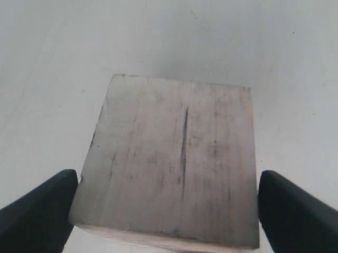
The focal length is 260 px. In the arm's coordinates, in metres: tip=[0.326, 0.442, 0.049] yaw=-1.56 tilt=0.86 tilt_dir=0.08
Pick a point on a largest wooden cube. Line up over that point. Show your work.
Largest wooden cube: pixel (174, 153)
Where the gripper would land: (167, 185)
Gap right in the image: about 0.003 m
Gap up in the image: about 0.013 m
Image right, in the arm's axes = (cos(yaw), sin(yaw)) = (cos(-1.56), sin(-1.56)) = (0.011, -1.000)
Image up, in the arm's axes = (-sin(yaw), cos(yaw)) = (1.000, 0.011)
Move = gap right * image right + gap up * image up = 0.003 * (0.011, -1.000) + 0.013 * (1.000, 0.011) = (0.013, -0.003) m
Target = tip + move = (0.326, 0.442) + (0.013, -0.003) = (0.339, 0.439) m
Distance to move = sqrt(0.013^2 + (-0.003)^2) = 0.013 m
Lined up before moving (within 0.02 m)? 0.013 < 0.02, so yes
